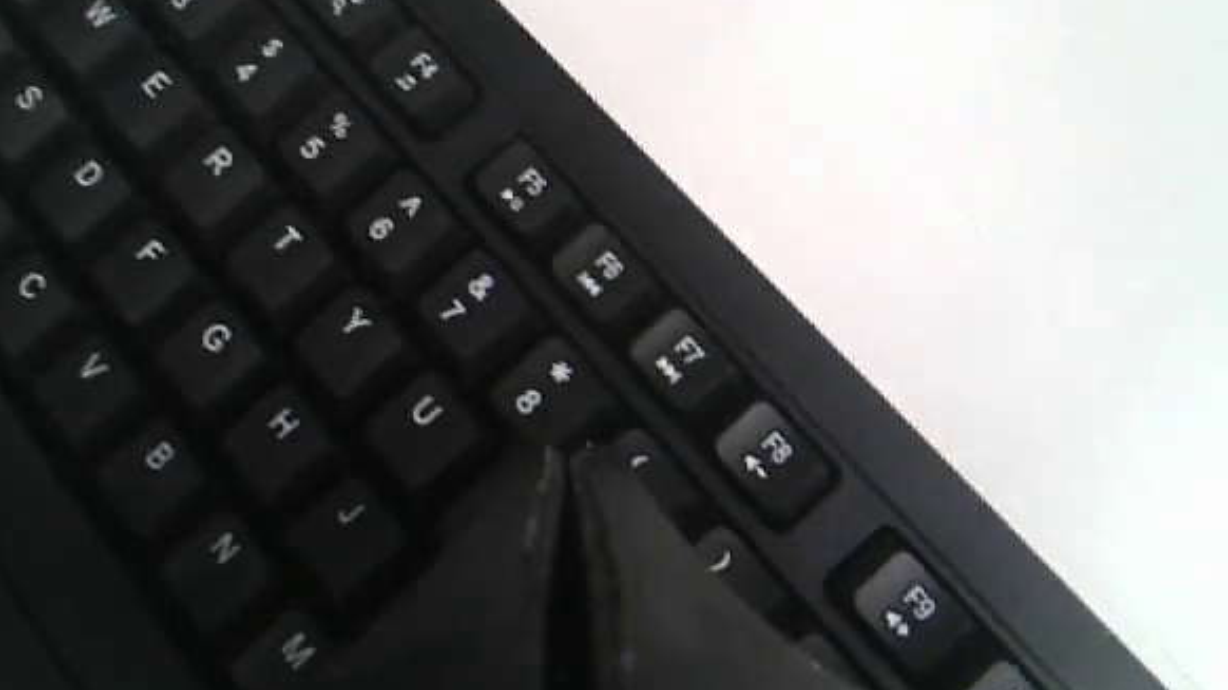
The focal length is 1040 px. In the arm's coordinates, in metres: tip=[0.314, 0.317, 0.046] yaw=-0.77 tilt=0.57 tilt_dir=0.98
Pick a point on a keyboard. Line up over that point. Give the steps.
Keyboard: at (264, 241)
Going straight down, the gripper lands at: (584, 560)
Error right in the picture ≈ -0.054 m
Error up in the picture ≈ 0.050 m
Picture right, in the arm's axes = (cos(yaw), sin(yaw)) = (cos(-0.77), sin(-0.77)) = (0.718, -0.696)
Picture up, in the arm's axes = (-sin(yaw), cos(yaw)) = (0.696, 0.718)
Move = error right × picture right + error up × picture up = -0.054 × (0.718, -0.696) + 0.050 × (0.696, 0.718) = (-0.004, 0.073) m
New position = tip + move = (0.314, 0.317) + (-0.004, 0.073) = (0.310, 0.390) m
Distance to move = √((-0.004)² + 0.073²) = 0.073 m
Already lined up (within 0.02 m)? 0.073 ≥ 0.02, so no
